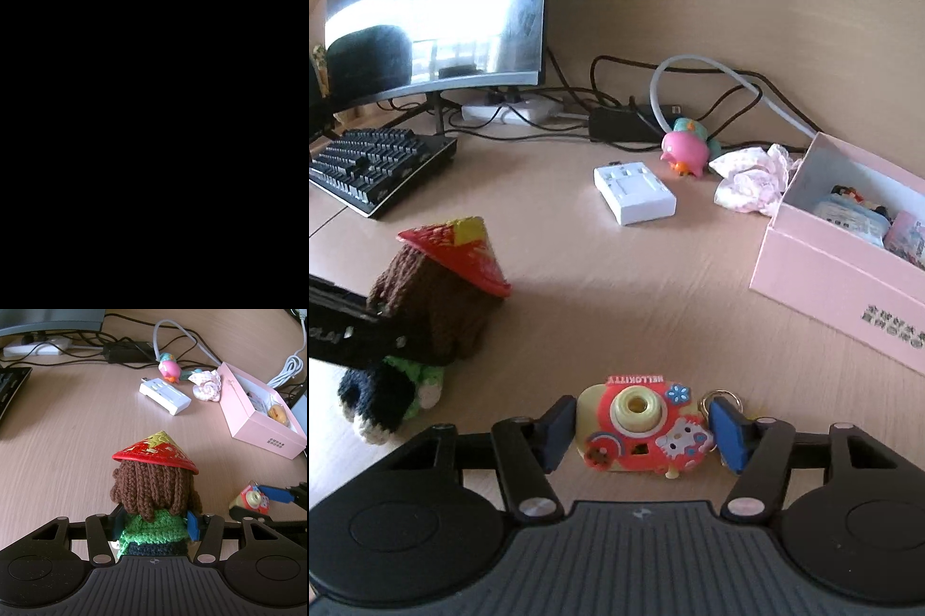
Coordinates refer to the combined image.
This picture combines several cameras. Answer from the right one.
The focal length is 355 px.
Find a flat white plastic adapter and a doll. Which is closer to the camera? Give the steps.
Flat white plastic adapter: pixel (634, 194), depth ≈ 26.9 cm
Doll: pixel (432, 294), depth ≈ 15.0 cm
Depths: 15.0 < 26.9
Closer to the camera: doll
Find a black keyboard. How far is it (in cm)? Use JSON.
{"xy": [379, 163], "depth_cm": 30.0}
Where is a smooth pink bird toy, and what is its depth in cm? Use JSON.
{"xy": [684, 149], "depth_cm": 30.9}
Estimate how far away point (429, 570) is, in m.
0.04
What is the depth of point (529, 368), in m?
0.19
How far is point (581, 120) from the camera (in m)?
0.43
